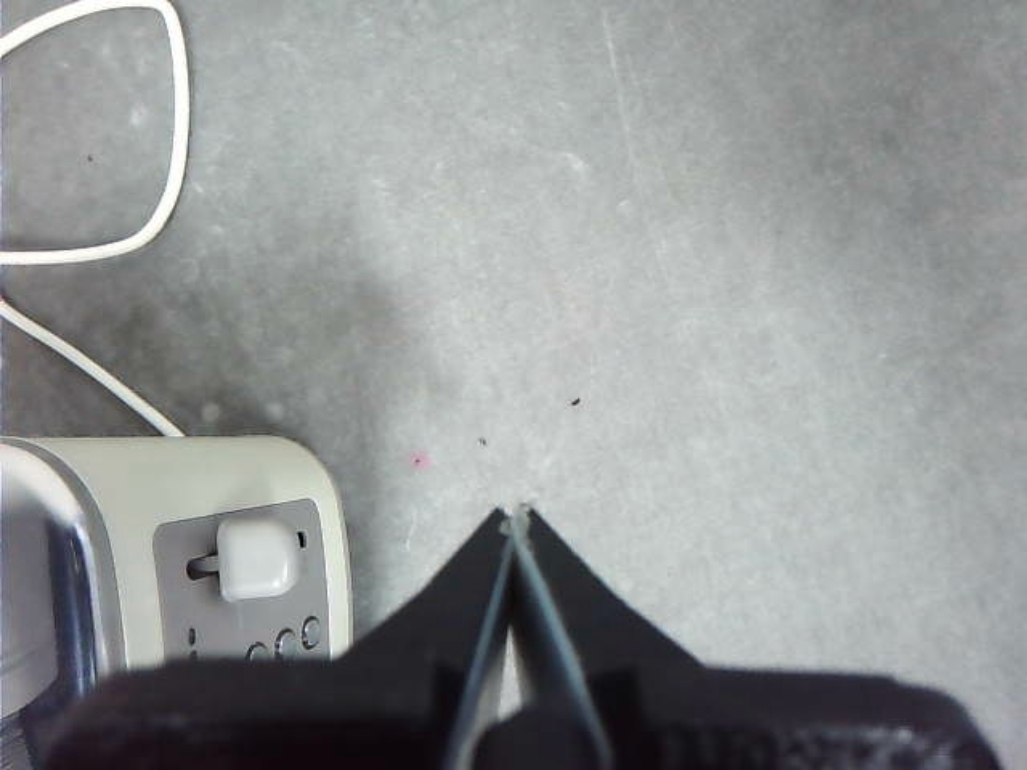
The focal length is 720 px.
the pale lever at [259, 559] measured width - 28 millimetres
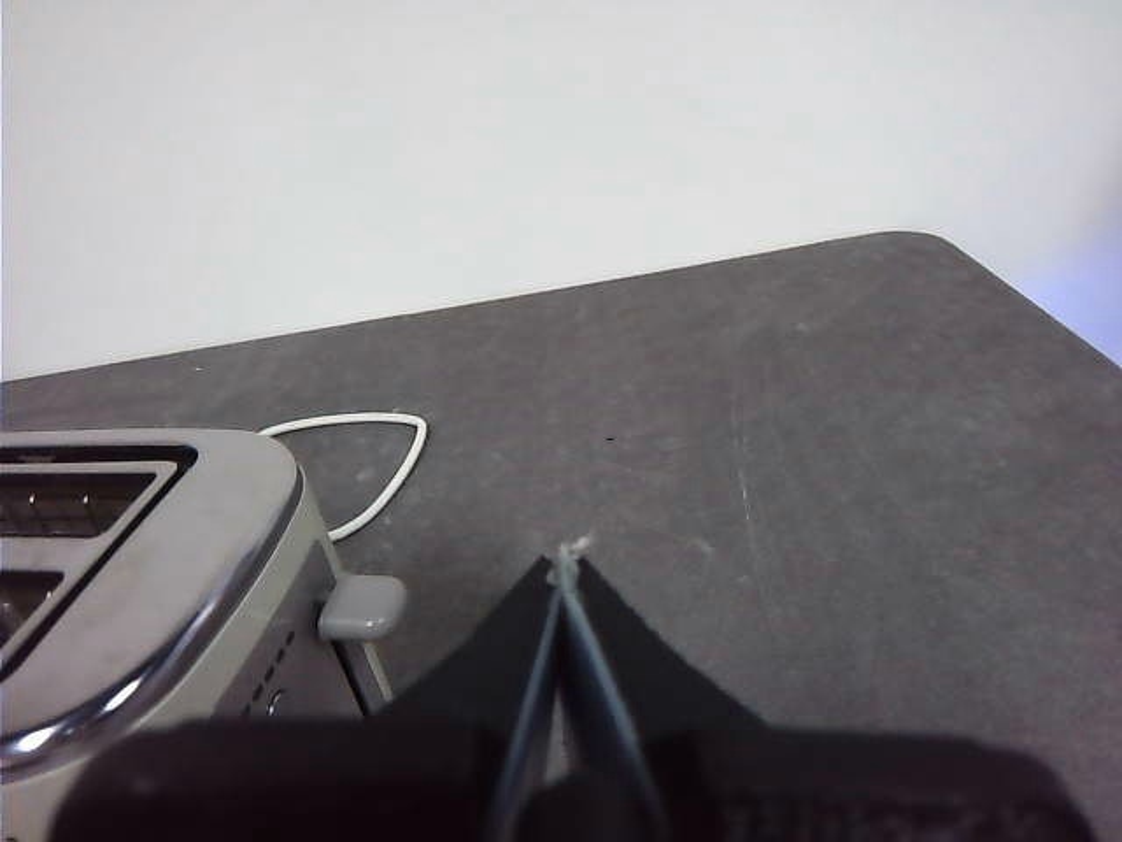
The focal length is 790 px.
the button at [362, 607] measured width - 31 millimetres
